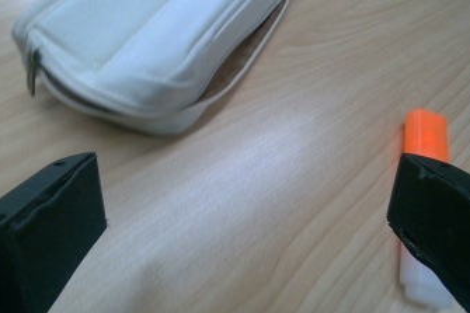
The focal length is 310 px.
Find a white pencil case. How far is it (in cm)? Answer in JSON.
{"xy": [139, 61], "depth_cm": 15.5}
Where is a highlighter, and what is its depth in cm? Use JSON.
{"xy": [427, 134], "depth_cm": 19.1}
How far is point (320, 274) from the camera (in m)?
0.159
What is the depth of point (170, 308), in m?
0.144
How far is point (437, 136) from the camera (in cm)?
19.1
